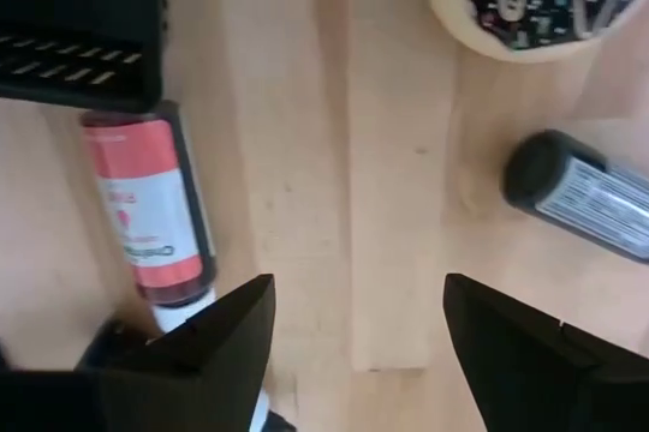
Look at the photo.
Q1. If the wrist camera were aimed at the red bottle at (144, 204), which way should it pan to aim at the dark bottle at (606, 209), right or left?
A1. Right.

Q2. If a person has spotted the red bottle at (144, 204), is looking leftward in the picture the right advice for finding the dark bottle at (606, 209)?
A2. No.

